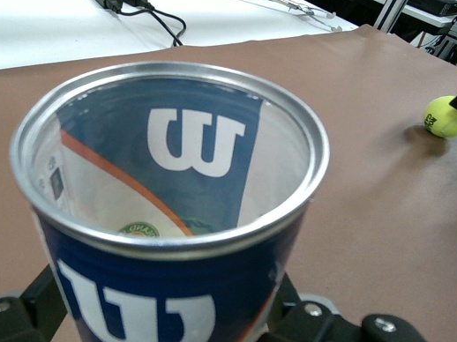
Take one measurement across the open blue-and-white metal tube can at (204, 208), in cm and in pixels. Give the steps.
Real span ≈ 6.4 cm
Endpoints: (33, 208), (306, 208)
Span in pixels = 306 − 33 = 273 px
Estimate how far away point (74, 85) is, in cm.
11.4
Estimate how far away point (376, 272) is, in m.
0.322
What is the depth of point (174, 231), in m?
0.152
